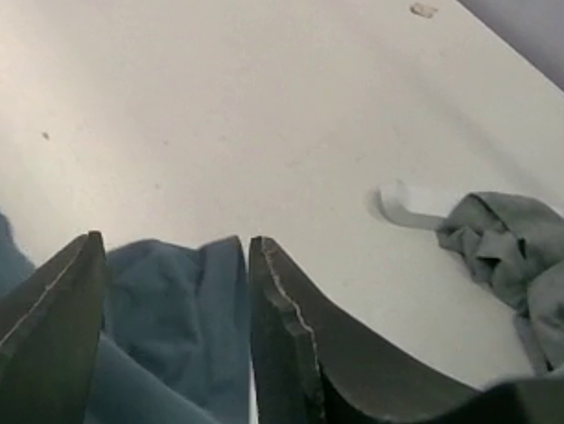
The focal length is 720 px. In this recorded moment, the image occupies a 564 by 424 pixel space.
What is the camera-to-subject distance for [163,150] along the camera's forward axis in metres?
0.611

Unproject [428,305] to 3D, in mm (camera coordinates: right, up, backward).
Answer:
(112, -72, -579)

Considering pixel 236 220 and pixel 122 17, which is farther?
pixel 122 17

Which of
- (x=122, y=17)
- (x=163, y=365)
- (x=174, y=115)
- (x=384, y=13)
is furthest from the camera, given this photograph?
(x=384, y=13)

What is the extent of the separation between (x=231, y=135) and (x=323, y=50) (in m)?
0.158

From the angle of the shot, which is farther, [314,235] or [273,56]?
[273,56]

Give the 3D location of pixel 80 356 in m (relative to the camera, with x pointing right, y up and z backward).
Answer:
(-0.036, -0.026, -0.126)

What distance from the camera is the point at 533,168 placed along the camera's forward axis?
692 mm

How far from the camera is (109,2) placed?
0.706 meters

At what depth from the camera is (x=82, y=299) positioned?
12.4 cm

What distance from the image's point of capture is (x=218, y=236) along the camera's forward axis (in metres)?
0.573

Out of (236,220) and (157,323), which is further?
(236,220)

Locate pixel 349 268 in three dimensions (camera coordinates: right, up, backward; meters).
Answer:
(0.052, -0.044, -0.583)

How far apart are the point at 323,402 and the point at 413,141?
0.619m

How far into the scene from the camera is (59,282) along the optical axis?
112mm

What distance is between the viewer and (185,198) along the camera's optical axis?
58.8 centimetres

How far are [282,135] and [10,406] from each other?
582 millimetres

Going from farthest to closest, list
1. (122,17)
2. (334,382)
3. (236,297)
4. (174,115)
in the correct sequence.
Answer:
(122,17) > (174,115) > (236,297) > (334,382)

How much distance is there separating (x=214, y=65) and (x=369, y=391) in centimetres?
63.2

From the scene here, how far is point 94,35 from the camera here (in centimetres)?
67.5

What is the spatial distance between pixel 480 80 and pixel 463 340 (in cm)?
30.2

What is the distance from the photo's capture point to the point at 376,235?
608mm

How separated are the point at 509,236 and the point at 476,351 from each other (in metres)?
0.093
